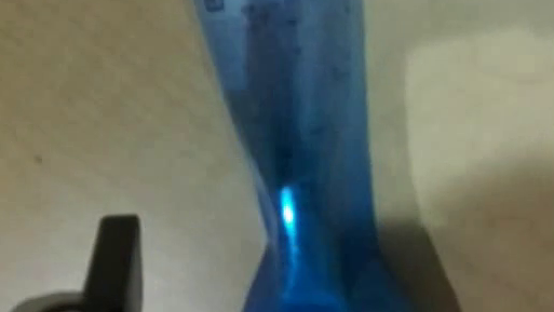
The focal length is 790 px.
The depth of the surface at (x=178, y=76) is 0.213 m.
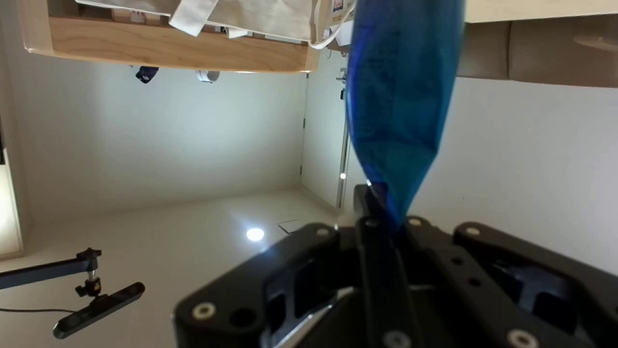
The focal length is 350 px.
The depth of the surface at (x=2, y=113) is 2.535 m.
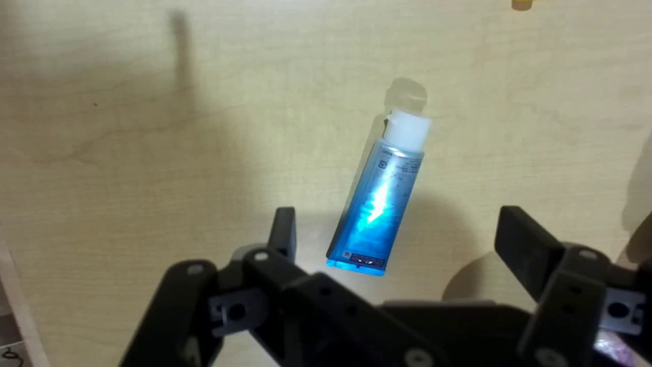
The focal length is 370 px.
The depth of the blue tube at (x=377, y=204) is 0.303 m.
